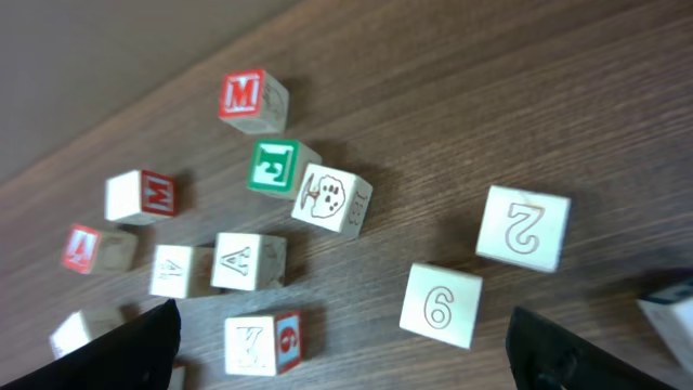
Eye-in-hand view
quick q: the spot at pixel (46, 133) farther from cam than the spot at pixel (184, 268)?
Yep
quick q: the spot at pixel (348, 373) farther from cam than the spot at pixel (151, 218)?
Nope
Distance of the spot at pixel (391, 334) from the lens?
Roughly 18.6 cm.
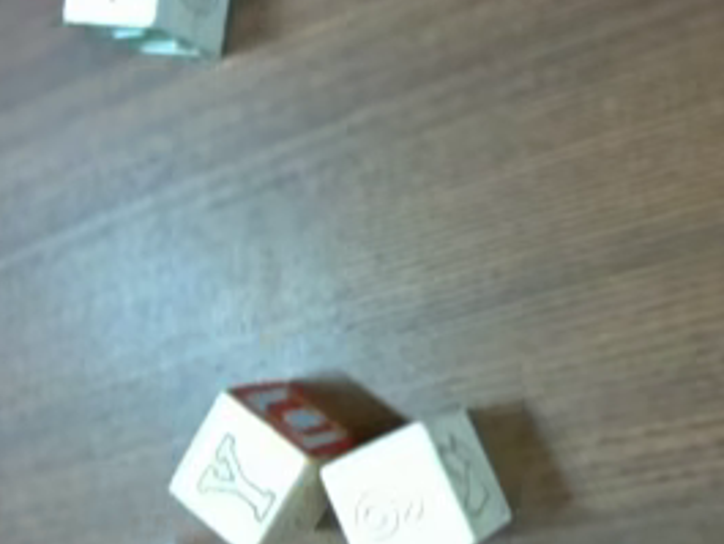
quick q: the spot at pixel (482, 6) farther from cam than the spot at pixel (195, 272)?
Nope
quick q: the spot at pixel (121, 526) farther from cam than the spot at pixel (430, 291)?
Yep
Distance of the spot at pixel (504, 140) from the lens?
Roughly 22.3 cm.
